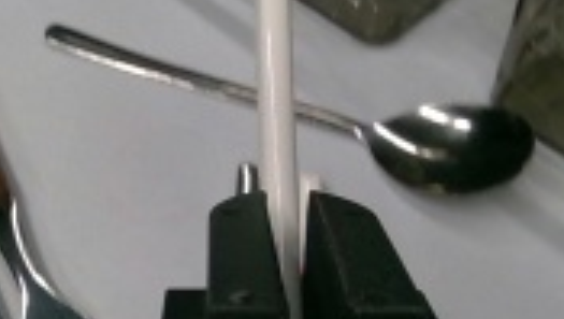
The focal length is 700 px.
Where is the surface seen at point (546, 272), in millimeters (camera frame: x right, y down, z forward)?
(75, 33, 208)

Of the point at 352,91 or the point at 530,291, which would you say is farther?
the point at 352,91

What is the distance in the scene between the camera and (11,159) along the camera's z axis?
0.783 ft

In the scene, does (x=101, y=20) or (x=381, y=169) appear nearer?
(x=381, y=169)

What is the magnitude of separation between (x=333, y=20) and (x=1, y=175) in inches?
5.24

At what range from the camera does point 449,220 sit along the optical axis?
21.8 cm

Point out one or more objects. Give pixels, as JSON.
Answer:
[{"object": "long white chopstick", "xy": [272, 17]}]

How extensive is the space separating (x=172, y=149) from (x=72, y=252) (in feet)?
0.16

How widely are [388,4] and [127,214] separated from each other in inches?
4.51

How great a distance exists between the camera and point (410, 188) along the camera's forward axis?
22.5 centimetres

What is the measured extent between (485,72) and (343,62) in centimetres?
4.9

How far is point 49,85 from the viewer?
10.20 inches

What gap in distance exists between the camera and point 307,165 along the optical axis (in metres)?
0.23

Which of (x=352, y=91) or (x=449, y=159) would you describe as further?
(x=352, y=91)

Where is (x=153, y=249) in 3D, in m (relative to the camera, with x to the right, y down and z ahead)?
(-0.040, 0.028, 0.215)

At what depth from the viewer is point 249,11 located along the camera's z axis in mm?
278

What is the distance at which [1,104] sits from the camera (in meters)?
0.25

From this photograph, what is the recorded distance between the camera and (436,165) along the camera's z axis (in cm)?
21.6
